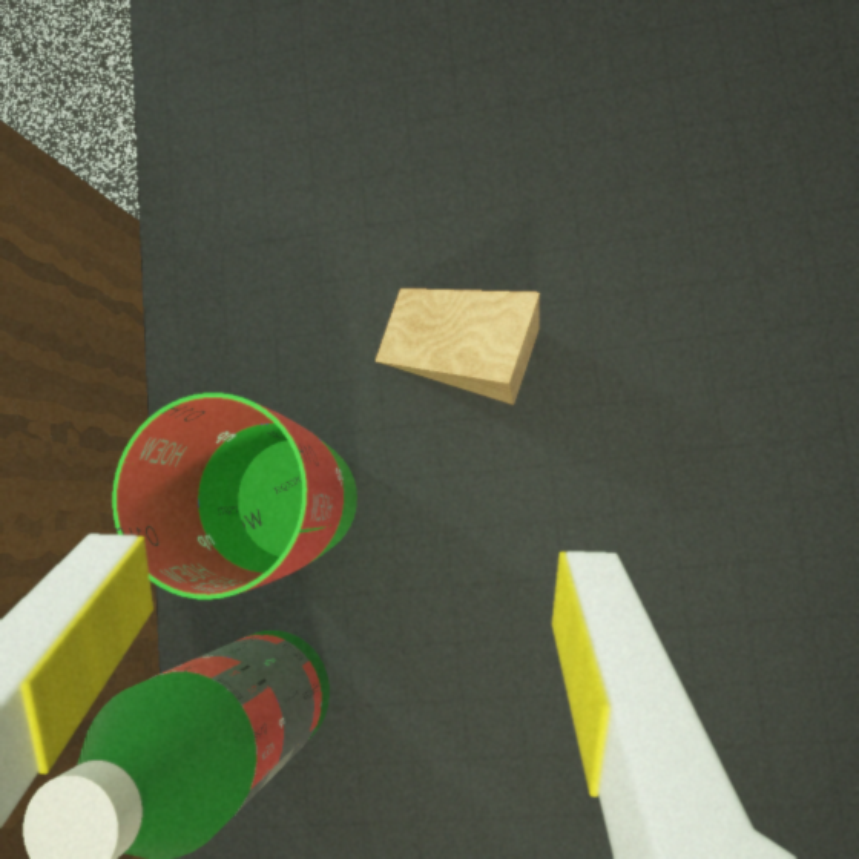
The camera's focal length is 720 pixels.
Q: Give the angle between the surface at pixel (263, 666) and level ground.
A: 90 deg.
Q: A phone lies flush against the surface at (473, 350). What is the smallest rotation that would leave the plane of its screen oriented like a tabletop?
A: 40 deg.
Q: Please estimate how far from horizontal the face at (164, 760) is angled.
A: 61 deg.
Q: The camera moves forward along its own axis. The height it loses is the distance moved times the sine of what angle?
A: 79 deg.
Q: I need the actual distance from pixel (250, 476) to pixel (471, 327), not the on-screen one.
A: 14.1 cm.
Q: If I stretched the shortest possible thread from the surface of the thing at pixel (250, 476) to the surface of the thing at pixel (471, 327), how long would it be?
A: 5.2 cm.
